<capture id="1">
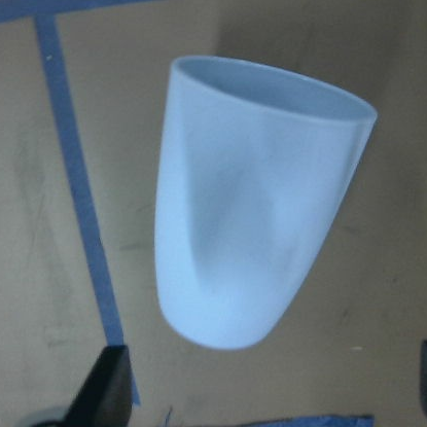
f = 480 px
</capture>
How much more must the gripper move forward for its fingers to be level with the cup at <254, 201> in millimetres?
28 millimetres
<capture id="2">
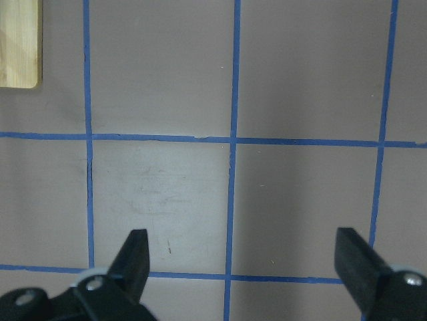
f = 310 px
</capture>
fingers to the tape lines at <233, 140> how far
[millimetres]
362 millimetres
